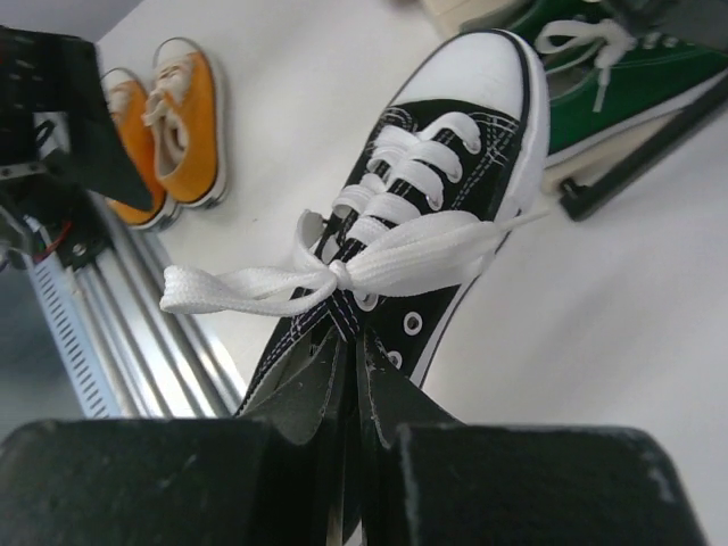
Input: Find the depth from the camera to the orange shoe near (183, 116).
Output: 19.1 in
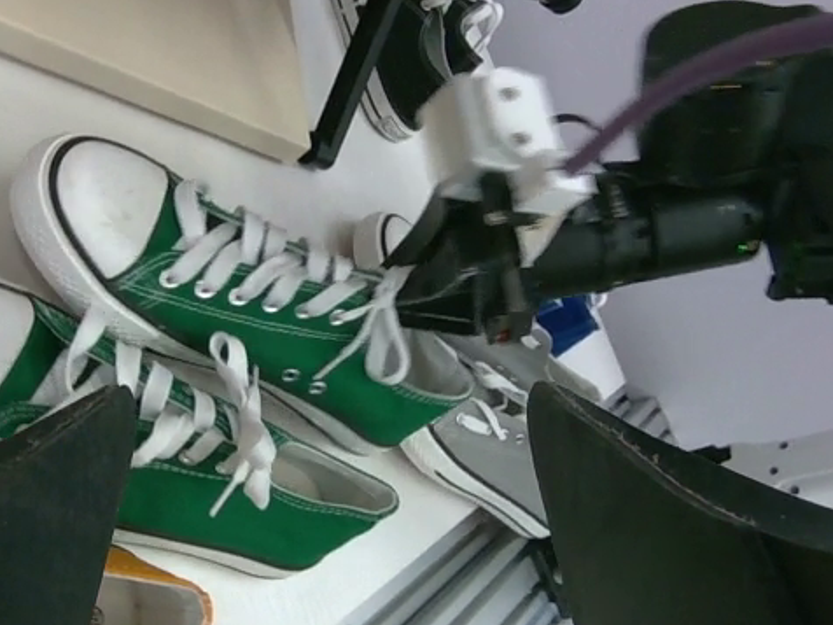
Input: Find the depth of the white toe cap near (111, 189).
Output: 11.8 in
